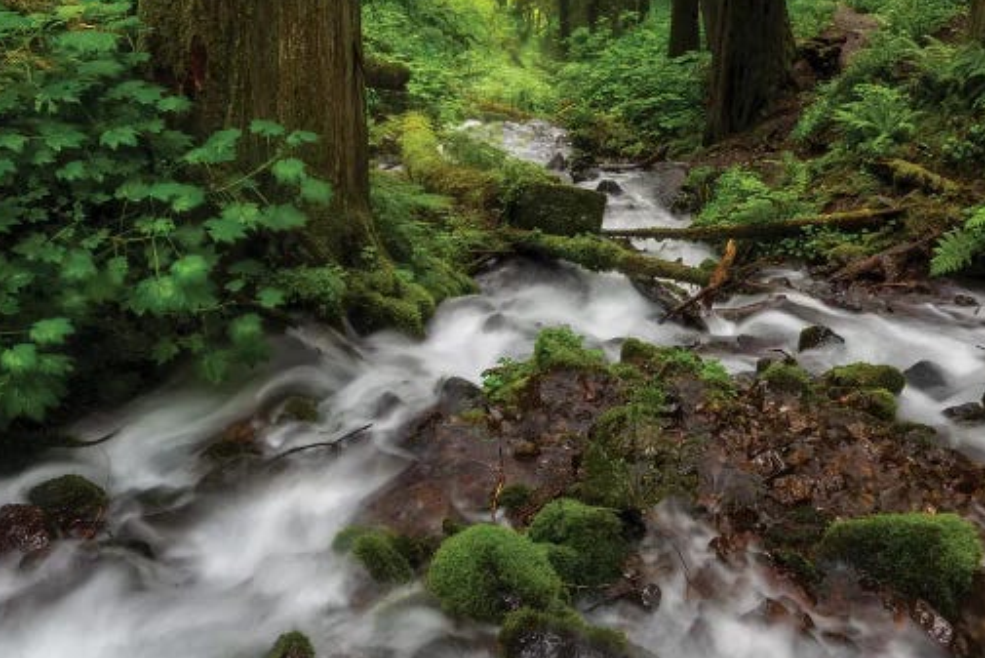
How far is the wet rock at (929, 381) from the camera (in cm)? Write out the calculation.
Edge pixels: (904, 370), (947, 392)
Real span ~ 26.4 cm
Span in the image = sqrt((947 - 904)**2 + (392 - 370)**2) = 48 px
Focal length ~ 770 px
Distance = focal length * real span / span in the image = 770 * 26.4 / 48 = 423.5 cm
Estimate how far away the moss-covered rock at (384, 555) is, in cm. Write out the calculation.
Edge pixels: (336, 536), (417, 572)
Real span ~ 32.3 cm
Span in the image = sqrt((417 - 336)**2 + (572 - 536)**2) = 89 px
Distance = focal length * real span / span in the image = 770 * 32.3 / 89 = 279.4 cm
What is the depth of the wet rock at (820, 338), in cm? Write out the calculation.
Edge pixels: (796, 346), (843, 338)
Real span ~ 28.4 cm
Span in the image = sqrt((843 - 796)**2 + (346 - 338)**2) = 48 px
Distance = focal length * real span / span in the image = 770 * 28.4 / 48 = 455.6 cm
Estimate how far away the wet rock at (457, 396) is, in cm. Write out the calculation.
Edge pixels: (436, 394), (483, 394)
Real span ~ 24.2 cm
Span in the image = 483 - 436 = 47 px
Distance = focal length * real span / span in the image = 770 * 24.2 / 47 = 396.5 cm
